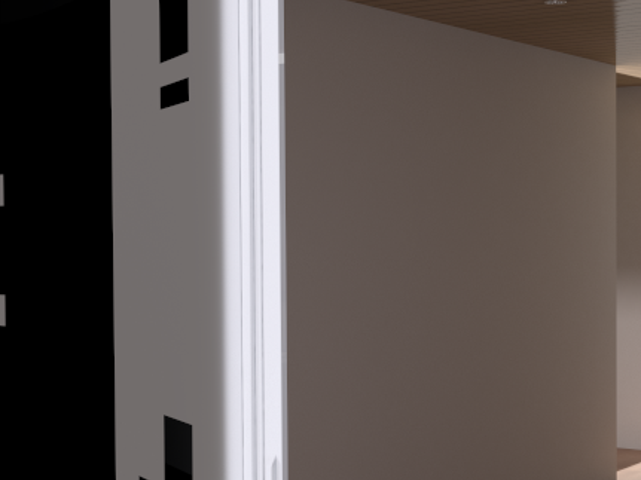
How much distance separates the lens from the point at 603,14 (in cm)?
636

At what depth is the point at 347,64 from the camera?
19.9ft

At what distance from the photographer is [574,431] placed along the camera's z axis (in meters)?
7.92

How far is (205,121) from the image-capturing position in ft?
11.7

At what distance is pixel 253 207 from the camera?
11.5 ft

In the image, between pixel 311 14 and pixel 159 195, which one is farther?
pixel 311 14

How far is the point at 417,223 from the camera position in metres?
6.53

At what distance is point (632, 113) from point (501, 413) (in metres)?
3.33

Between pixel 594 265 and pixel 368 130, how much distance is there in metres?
2.53

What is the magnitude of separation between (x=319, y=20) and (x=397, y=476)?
7.27 ft

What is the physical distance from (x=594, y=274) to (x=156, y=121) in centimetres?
498

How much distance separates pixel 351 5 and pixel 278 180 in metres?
2.81

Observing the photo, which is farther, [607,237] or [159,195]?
[607,237]

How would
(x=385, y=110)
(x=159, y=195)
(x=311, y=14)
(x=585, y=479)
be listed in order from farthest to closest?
(x=585, y=479)
(x=385, y=110)
(x=311, y=14)
(x=159, y=195)

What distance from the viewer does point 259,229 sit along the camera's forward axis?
348 cm

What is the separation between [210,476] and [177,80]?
3.50 ft

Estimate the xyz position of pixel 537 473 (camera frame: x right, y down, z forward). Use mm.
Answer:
(1257, 1354, 7543)

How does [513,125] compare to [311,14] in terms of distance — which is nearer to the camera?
[311,14]

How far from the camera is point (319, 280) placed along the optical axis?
5899mm

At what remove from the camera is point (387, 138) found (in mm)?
6325

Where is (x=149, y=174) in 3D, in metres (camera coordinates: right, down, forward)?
(-0.46, -0.18, 3.69)

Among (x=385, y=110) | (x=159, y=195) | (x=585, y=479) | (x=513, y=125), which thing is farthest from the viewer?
(x=585, y=479)

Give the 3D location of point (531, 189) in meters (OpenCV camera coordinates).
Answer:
(1.21, -0.29, 7.48)
